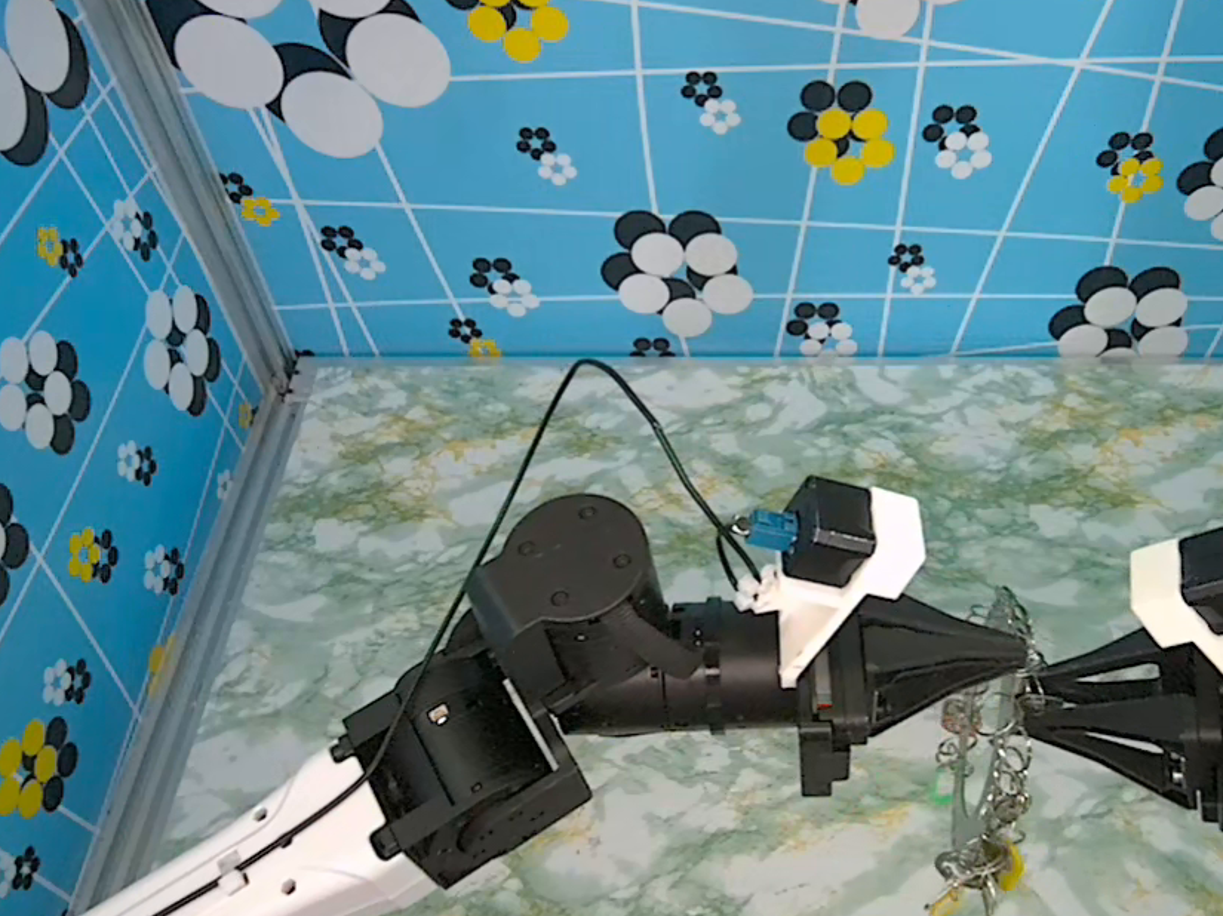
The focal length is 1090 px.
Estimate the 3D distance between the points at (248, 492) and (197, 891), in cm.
81.1
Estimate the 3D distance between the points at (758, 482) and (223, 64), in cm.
63.0
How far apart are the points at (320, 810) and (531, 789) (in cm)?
8.3
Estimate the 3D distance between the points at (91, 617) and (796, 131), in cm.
76.4
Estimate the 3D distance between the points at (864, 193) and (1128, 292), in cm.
32.7
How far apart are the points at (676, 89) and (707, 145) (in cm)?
6.4
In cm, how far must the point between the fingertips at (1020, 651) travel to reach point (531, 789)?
21.7
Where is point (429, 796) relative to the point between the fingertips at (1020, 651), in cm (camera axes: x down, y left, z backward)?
5.0, 24.7, 4.3
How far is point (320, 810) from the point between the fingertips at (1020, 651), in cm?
29.9
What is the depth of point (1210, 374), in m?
1.21
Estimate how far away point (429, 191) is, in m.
1.09
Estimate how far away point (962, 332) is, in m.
1.24
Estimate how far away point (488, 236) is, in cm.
113.5
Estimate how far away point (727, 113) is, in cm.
103.3
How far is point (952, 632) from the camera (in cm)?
46.6
